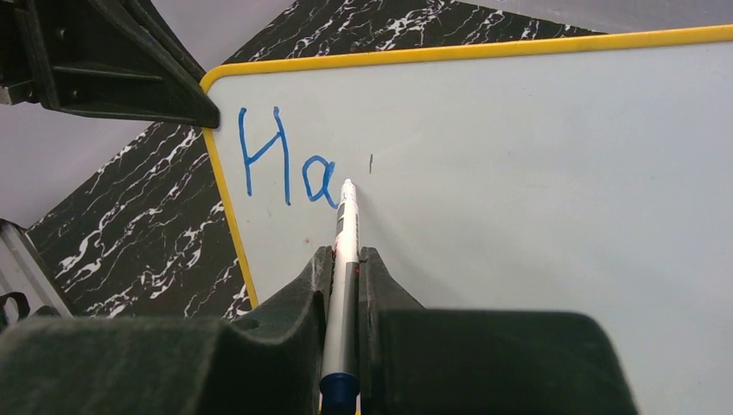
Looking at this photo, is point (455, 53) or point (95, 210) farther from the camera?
point (95, 210)

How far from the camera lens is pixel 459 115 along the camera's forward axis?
18.1cm

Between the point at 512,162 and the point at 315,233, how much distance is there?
0.396 feet

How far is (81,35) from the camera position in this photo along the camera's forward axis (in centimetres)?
17.7

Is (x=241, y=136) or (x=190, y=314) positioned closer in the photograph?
(x=241, y=136)

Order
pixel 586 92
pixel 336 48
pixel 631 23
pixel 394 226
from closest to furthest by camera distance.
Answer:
pixel 586 92 → pixel 394 226 → pixel 631 23 → pixel 336 48

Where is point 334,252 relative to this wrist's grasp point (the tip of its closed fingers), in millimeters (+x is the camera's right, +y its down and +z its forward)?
(-4, -3, -13)

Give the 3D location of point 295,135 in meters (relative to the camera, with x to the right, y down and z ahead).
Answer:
(-0.039, -0.042, 0.207)

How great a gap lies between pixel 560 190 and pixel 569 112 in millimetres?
38

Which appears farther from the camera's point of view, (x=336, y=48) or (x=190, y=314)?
(x=336, y=48)

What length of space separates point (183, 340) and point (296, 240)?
207 millimetres

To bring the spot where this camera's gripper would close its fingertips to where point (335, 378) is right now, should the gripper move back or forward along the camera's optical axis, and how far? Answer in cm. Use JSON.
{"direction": "back", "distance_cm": 6.9}

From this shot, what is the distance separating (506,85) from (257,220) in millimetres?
163

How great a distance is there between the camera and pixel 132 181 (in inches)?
21.48

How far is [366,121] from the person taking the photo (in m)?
0.19

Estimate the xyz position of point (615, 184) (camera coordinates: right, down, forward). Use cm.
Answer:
(11.9, -1.3, 17.7)

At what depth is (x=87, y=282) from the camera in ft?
1.53

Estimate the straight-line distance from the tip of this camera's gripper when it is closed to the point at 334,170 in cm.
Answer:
7.4

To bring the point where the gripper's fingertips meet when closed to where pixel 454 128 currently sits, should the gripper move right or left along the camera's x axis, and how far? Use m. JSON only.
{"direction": "right", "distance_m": 0.051}

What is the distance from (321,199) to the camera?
22.1cm

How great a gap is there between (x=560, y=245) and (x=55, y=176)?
0.72m

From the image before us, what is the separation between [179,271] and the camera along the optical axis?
0.45 metres

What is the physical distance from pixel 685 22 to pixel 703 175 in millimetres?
436

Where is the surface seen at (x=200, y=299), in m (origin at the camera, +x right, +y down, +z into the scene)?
(-0.188, 0.099, 0.421)

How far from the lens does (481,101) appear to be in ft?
0.58

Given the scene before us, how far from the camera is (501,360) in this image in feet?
0.10

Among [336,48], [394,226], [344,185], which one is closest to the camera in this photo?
[344,185]
